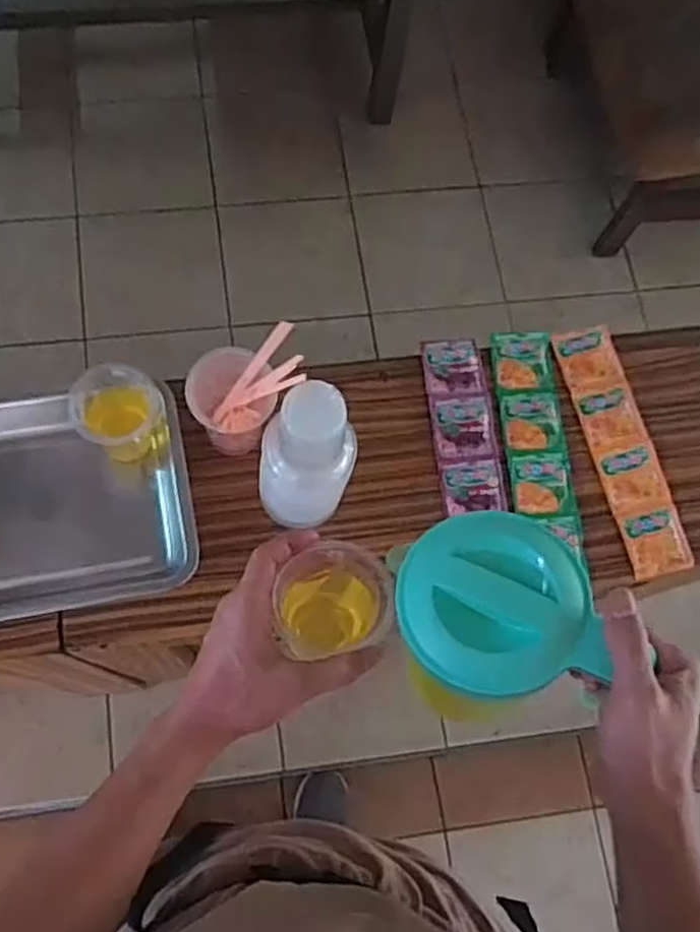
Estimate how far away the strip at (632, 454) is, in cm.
86.6
